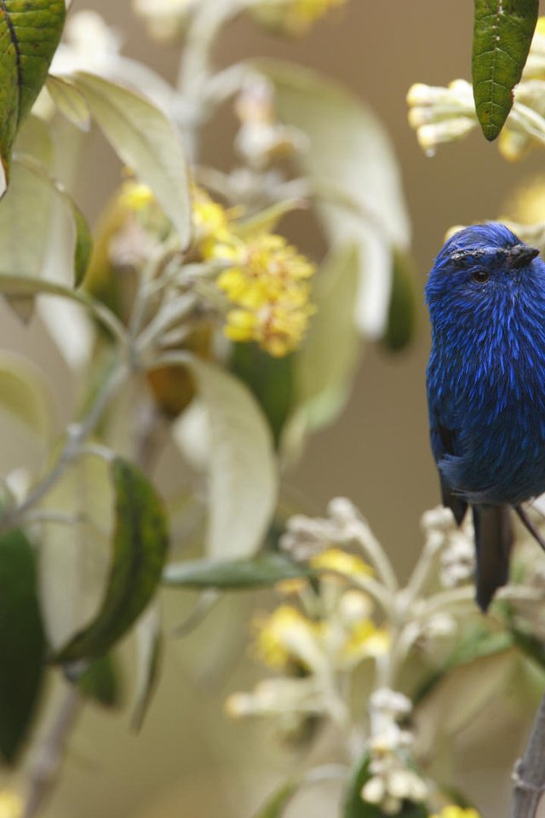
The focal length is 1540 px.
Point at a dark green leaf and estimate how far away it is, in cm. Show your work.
Location: (126, 563)
Endpoints: (99, 655), (145, 476)
Size in pixels = sqrt((145 - 99)**2 + (655 - 476)**2) = 185 px
True size ~ 5.1 cm
Depth = focal length * true size / size in pixels = 1540 * 5.1 / 185 = 42.5 cm
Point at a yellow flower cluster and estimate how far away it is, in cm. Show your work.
Location: (256, 279)
Endpoints: (197, 188), (297, 345)
Size in pixels = sqrt((297 - 197)**2 + (345 - 188)**2) = 186 px
True size ~ 5.2 cm
Depth = focal length * true size / size in pixels = 1540 * 5.2 / 186 = 43.1 cm
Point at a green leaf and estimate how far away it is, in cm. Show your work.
Location: (348, 179)
Endpoints: (305, 69), (384, 327)
Size in pixels = sqrt((384 - 305)**2 + (327 - 69)**2) = 270 px
True size ~ 9.5 cm
Depth = focal length * true size / size in pixels = 1540 * 9.5 / 270 = 54.2 cm
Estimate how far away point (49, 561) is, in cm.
49.0
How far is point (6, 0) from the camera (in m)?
0.36
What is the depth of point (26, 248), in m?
0.44
